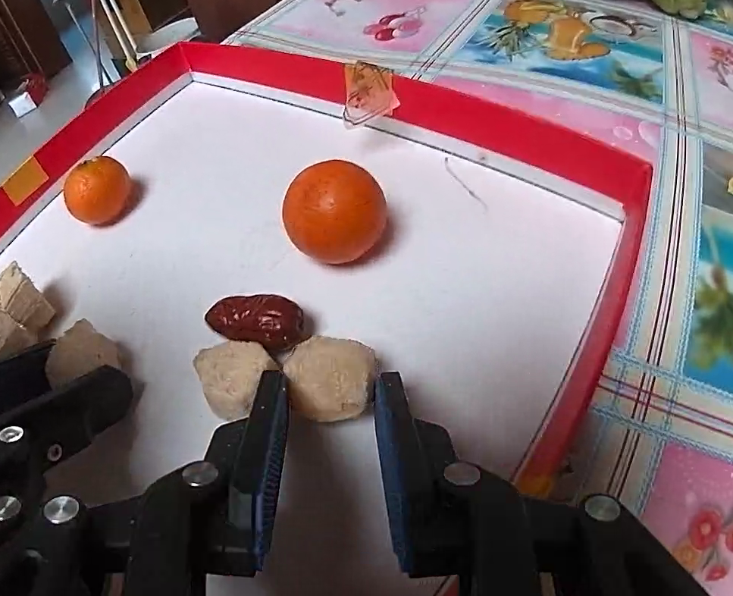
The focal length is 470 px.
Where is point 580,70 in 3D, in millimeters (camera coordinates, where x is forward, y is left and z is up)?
(217, -121, 123)

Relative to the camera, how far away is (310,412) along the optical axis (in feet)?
0.397

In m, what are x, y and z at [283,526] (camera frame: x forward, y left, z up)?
(0.113, 0.021, -0.061)

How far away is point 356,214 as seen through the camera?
13.9 centimetres

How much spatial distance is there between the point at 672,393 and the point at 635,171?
0.246 ft

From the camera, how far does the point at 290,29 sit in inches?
11.30

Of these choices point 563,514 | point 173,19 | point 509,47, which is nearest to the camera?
point 563,514

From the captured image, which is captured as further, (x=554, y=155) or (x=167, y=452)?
(x=554, y=155)

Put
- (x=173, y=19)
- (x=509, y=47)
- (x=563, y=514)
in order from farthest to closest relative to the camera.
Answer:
(x=173, y=19)
(x=509, y=47)
(x=563, y=514)

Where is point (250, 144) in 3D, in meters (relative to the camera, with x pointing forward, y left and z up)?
(0.205, 0.054, 0.072)

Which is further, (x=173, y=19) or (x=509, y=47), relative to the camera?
(x=173, y=19)

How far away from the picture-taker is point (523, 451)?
11.8cm

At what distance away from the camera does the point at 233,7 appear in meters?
1.279

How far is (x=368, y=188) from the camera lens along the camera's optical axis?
14.1 cm

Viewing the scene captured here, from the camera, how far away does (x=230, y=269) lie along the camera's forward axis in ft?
0.537

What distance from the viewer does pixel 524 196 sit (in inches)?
6.61

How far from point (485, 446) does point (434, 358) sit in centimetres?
3.1

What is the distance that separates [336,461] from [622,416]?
84mm

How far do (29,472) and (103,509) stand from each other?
30 mm

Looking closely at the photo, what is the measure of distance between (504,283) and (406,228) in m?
0.041

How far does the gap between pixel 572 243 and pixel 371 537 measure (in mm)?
116

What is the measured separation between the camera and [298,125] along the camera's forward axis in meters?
0.208

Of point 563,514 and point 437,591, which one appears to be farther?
point 437,591
